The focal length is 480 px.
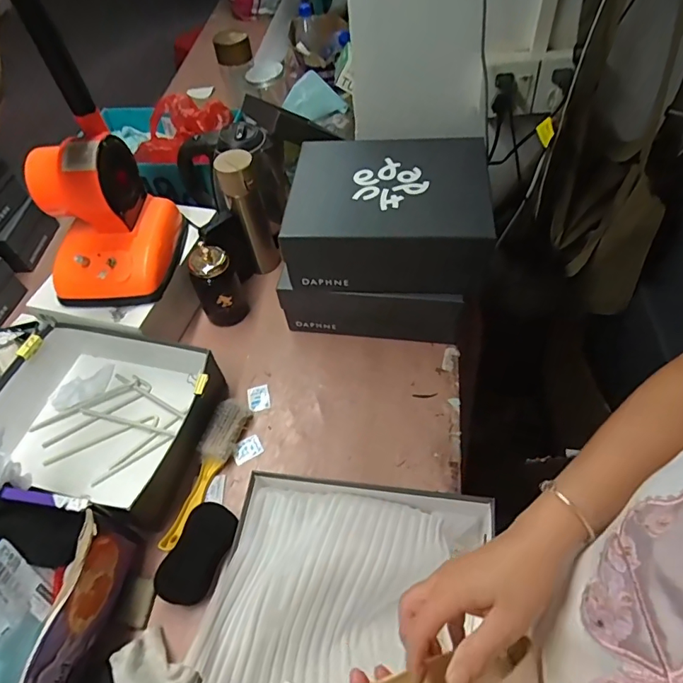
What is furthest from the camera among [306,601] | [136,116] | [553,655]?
[136,116]

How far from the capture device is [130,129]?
1.106 m

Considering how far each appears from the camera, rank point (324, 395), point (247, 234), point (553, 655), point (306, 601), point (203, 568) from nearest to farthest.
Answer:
point (553, 655) < point (306, 601) < point (203, 568) < point (324, 395) < point (247, 234)

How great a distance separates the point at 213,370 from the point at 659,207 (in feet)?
2.609

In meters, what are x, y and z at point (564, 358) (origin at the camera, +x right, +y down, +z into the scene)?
(0.499, 0.037, 1.065)

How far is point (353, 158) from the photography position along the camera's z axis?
0.754m

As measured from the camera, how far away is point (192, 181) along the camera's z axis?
3.127 feet

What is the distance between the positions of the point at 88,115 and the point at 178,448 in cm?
51.3

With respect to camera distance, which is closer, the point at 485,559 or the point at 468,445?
the point at 485,559

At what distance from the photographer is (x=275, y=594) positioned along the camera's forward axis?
0.500m

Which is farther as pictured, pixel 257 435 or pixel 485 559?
pixel 257 435

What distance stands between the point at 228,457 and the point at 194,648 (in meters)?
0.287

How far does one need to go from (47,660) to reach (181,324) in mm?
503

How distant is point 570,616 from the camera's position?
345 mm

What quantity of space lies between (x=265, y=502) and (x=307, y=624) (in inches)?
5.48

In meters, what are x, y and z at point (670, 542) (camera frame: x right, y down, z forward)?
(0.173, 0.106, 0.251)

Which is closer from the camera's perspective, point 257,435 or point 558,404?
point 257,435

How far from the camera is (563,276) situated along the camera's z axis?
0.926 metres

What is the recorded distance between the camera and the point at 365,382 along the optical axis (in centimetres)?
79.6

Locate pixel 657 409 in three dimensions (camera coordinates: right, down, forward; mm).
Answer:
(252, 54, 379)

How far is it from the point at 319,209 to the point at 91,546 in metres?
0.504

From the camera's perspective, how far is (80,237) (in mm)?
757

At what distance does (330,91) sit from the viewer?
1.091 meters
